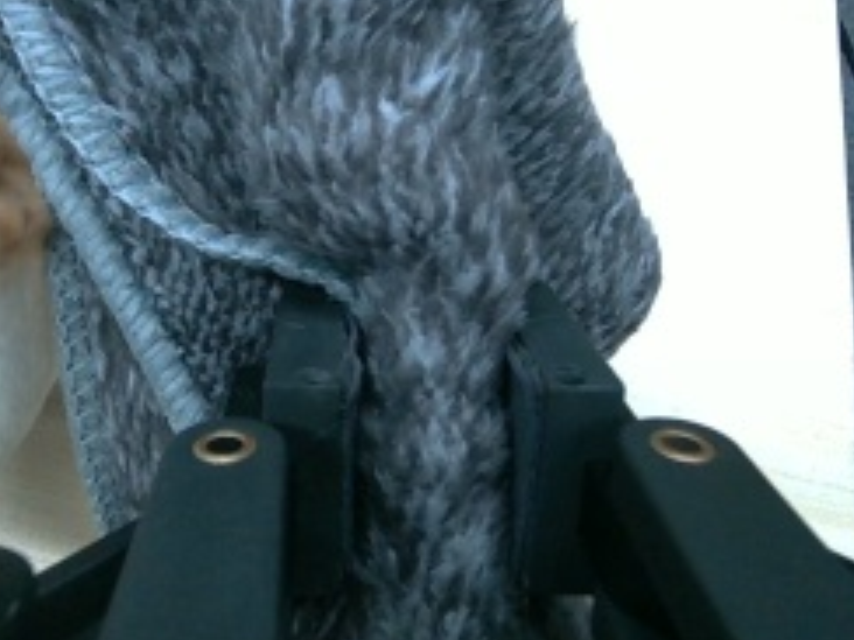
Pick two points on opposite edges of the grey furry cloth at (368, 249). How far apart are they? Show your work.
True size ≈ 8.2 cm
Edge pixels: (63, 353), (617, 165)
Apparent size = sqrt((617 - 63)^2 + (353 - 165)^2) = 585 px
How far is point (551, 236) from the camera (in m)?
0.11
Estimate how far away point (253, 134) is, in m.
0.09
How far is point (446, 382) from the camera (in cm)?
8.3
